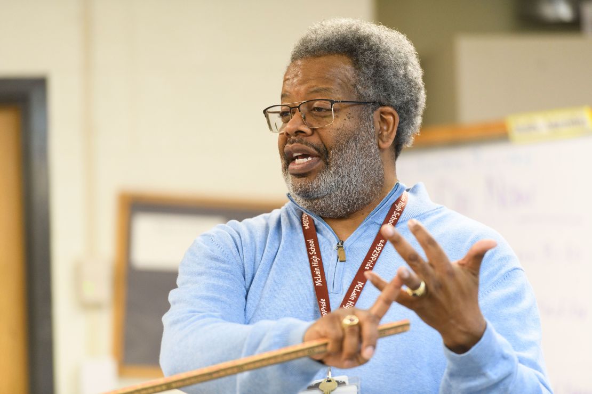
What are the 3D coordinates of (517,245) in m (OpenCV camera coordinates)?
(0.81, 0.18, 5.20)

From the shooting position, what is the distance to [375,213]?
9.13ft

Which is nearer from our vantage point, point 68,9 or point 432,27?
point 68,9

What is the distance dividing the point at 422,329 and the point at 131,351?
3.28 m

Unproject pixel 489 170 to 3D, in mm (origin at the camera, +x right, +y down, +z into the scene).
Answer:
(727, -101, 5348)

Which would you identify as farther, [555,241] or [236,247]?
[555,241]

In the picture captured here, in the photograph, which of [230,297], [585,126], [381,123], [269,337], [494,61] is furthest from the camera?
[494,61]

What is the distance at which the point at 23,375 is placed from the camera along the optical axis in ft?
18.7

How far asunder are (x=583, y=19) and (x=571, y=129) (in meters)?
2.09

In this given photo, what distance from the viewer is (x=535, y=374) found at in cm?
223

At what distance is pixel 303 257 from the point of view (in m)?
2.69

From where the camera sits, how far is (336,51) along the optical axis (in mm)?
2914

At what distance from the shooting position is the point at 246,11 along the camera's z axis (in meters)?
5.95

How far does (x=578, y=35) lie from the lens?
24.1 feet

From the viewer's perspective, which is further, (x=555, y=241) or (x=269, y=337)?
(x=555, y=241)

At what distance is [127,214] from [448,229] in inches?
124

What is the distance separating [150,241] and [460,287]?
3.76m

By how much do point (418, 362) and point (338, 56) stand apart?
0.77 m

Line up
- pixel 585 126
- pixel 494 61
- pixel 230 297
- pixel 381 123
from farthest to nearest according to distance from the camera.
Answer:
pixel 494 61 → pixel 585 126 → pixel 381 123 → pixel 230 297

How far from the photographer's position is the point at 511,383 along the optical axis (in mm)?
2094

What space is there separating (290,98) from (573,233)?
91.6 inches

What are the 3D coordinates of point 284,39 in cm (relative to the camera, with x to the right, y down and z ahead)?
(-5, -66, 596)

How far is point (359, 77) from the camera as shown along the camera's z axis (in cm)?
289
